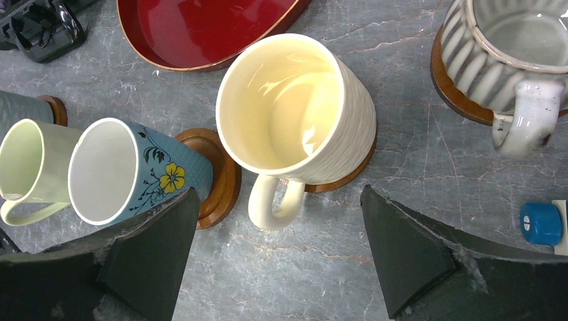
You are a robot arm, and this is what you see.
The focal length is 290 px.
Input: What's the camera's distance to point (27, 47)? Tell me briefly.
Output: The camera is separated from point (27, 47) by 46.3 cm.
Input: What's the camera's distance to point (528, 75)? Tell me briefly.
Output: The camera is separated from point (528, 75) by 14.3 cm.
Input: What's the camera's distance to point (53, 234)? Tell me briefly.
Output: The camera is separated from point (53, 234) by 41.5 cm.
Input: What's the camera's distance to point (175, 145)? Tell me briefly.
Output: The camera is separated from point (175, 145) by 24.8 cm.
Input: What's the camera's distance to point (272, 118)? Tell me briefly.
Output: The camera is separated from point (272, 118) by 26.6 cm.
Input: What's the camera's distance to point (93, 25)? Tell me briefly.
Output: The camera is separated from point (93, 25) by 43.9 cm.
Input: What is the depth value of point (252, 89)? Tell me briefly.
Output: The camera sees point (252, 89) at a depth of 22.2 cm.
